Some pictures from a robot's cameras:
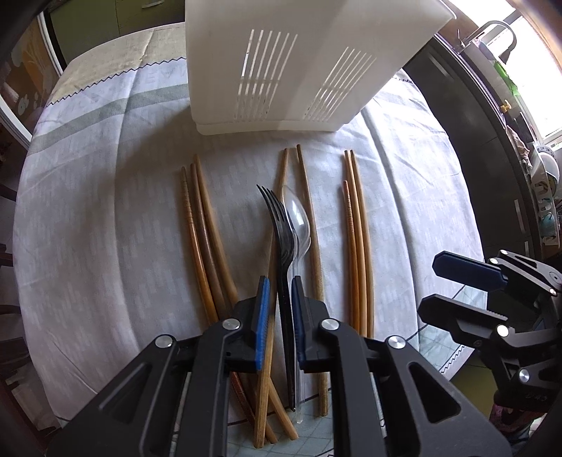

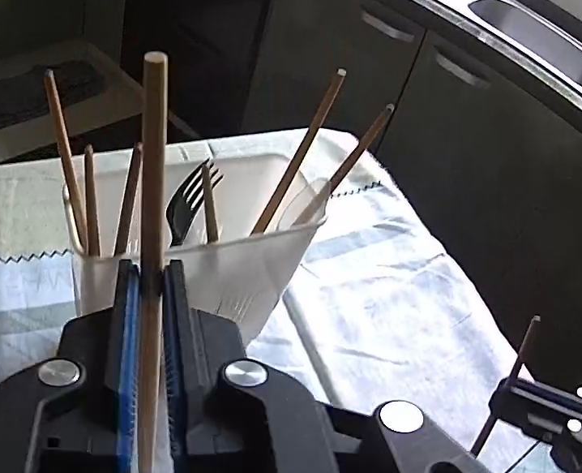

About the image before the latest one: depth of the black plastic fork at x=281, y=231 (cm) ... 13
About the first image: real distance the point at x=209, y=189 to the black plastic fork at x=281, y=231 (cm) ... 6
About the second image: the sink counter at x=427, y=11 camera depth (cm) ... 87
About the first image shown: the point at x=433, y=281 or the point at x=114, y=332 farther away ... point at x=433, y=281
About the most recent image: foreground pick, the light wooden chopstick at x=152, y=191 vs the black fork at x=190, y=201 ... light wooden chopstick
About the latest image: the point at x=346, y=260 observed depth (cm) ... 49
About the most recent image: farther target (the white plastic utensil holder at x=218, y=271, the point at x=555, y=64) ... point at x=555, y=64
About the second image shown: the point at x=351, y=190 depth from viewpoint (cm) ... 56
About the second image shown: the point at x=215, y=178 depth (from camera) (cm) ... 29
